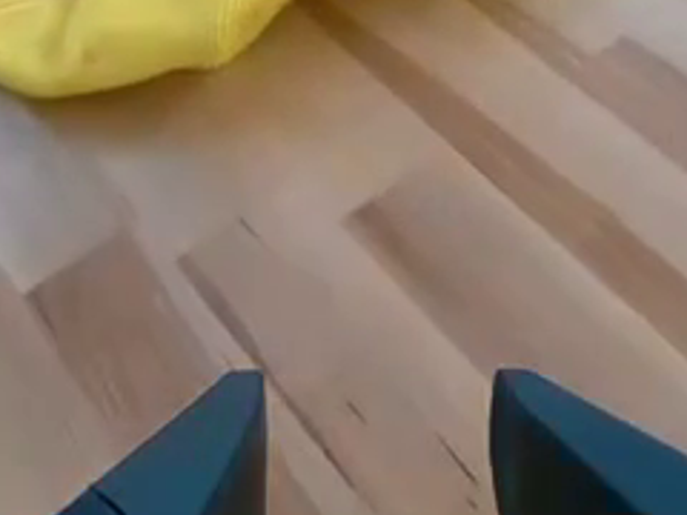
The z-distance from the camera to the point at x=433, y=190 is 286 mm.
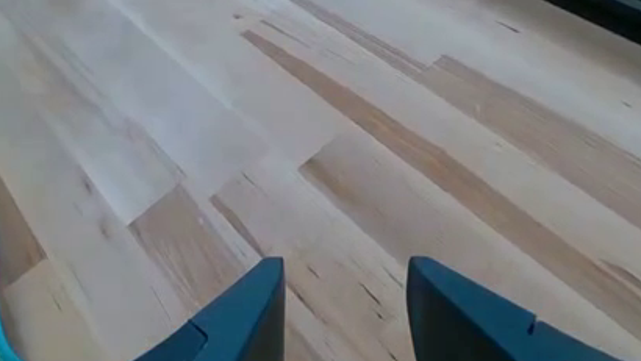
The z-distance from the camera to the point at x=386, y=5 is 338 mm.
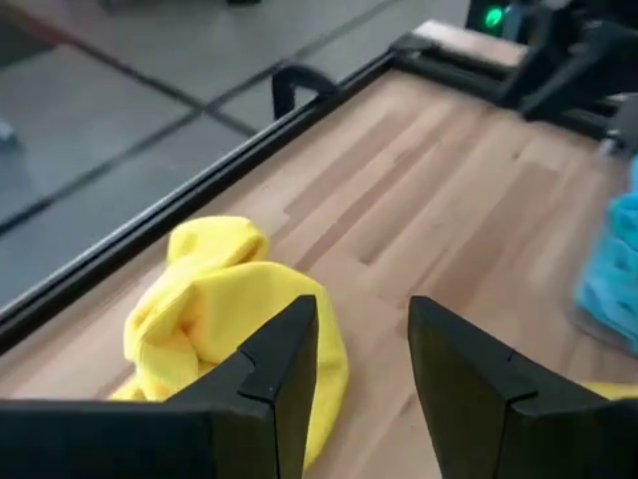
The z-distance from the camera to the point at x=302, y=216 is 444 mm.
